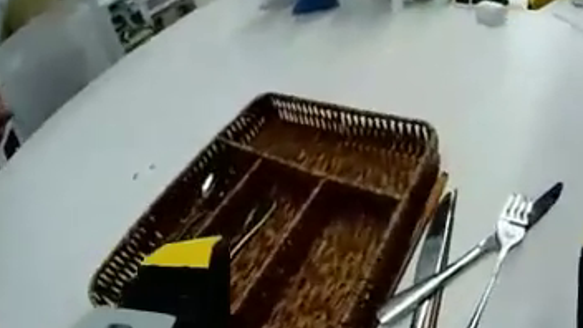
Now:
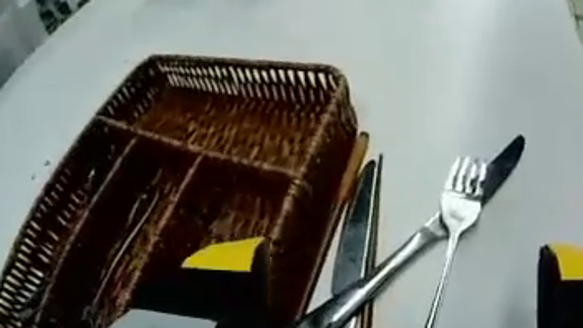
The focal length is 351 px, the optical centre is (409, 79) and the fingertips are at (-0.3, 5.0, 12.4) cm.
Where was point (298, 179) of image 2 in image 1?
[403, 202]
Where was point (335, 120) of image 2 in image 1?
[428, 161]
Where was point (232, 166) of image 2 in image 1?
[350, 189]
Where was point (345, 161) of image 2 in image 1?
[428, 191]
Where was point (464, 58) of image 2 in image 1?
[525, 118]
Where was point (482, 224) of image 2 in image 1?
[526, 242]
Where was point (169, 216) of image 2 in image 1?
[297, 222]
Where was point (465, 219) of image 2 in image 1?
[514, 237]
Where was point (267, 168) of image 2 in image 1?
[379, 192]
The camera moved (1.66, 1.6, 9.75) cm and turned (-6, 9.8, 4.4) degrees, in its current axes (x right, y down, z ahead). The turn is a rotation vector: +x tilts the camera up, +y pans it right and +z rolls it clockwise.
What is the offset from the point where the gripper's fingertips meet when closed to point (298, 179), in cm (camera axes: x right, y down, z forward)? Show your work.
Same point in image 1: (403, 202)
Lens distortion: too large to triangulate
Depth by eye ≈ 18.8 cm
Right of the camera ≈ -6.3 cm
Down from the camera ≈ 5.8 cm
From the fingertips = (right, down, depth) − fingertips = (-6.3, 5.8, 18.8) − (-0.3, 5.0, 12.4) = (-6.0, 0.8, 6.4) cm
Would the fingertips close on that exact spot? no
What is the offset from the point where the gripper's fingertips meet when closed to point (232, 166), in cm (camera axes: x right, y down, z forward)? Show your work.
Same point in image 1: (350, 189)
Lens distortion: too large to triangulate
Depth by eye ≈ 21.1 cm
Right of the camera ≈ -12.0 cm
Down from the camera ≈ 5.9 cm
From the fingertips = (right, down, depth) − fingertips = (-12.0, 5.9, 21.1) − (-0.3, 5.0, 12.4) = (-11.7, 0.9, 8.7) cm
Would the fingertips close on that exact spot? no
